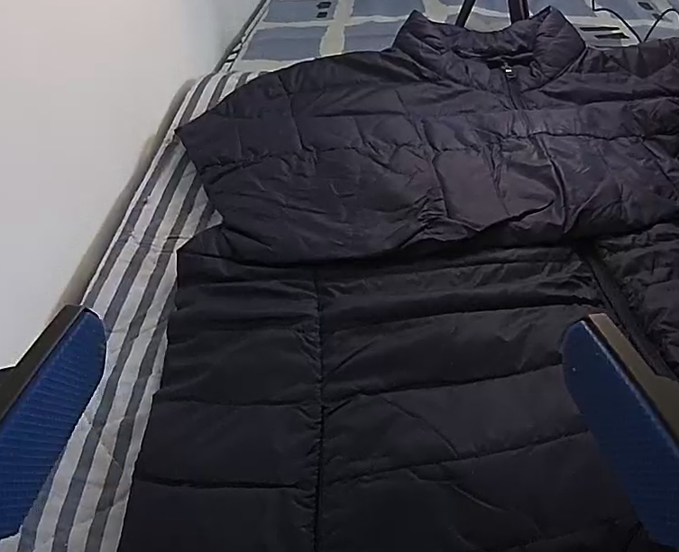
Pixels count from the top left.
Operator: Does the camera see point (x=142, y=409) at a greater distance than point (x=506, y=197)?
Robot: No
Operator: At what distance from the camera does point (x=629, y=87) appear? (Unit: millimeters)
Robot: 539 millimeters
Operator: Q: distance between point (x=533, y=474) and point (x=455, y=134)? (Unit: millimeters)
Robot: 334 millimeters
